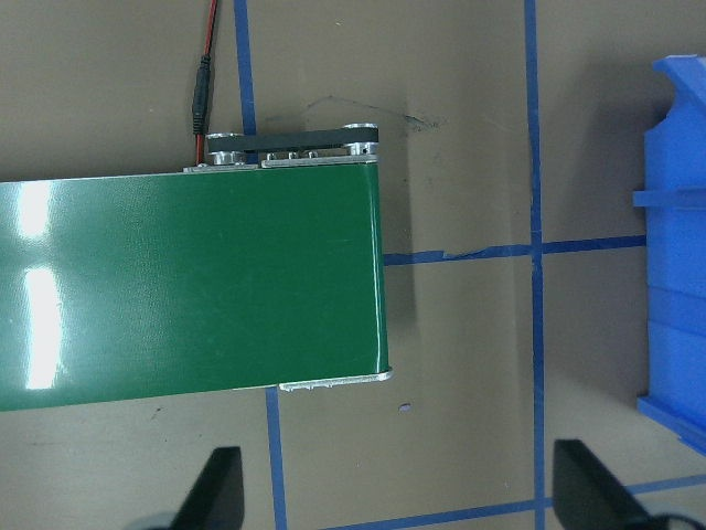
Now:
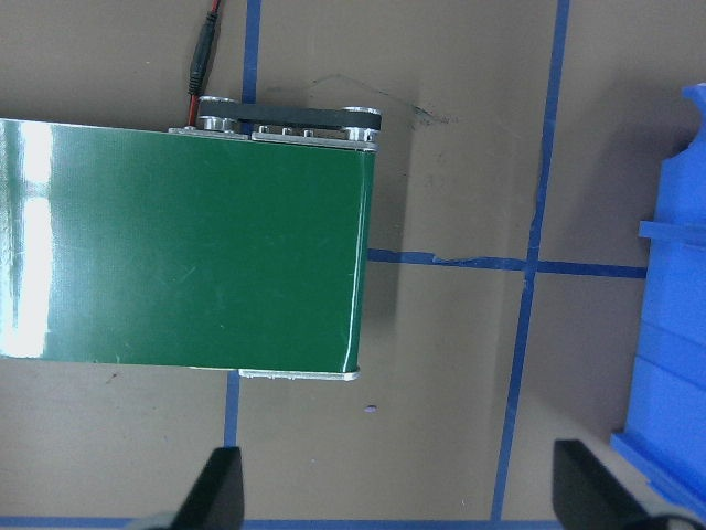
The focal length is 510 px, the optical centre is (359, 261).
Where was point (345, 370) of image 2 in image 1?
[379, 370]
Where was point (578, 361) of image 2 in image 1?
[595, 333]
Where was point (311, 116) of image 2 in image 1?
[312, 138]
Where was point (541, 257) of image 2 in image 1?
[544, 240]
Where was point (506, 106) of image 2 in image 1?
[491, 103]
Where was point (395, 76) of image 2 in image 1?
[383, 90]
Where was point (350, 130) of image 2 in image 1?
[351, 146]
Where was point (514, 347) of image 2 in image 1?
[532, 328]
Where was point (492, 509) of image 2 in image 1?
[535, 488]
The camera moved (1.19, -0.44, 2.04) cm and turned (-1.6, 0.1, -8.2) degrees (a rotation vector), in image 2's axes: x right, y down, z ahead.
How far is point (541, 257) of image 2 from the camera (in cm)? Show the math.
Match in image 1: (544, 240)
Lens distortion: small
Without the rotation = (544, 240) rotated by (1.6, -0.1, 8.2) degrees = (545, 252)
Disparity in y = 252 − 257 = -5 px, too small to triangulate
Depth ≈ 42.7 cm
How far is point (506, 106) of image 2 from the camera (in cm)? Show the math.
Match in image 1: (491, 103)
Lens distortion: small
Without the rotation = (491, 103) rotated by (1.6, -0.1, 8.2) degrees = (514, 108)
Disparity in x = 514 − 506 = 8 px, too small to triangulate
Depth ≈ 40.5 cm
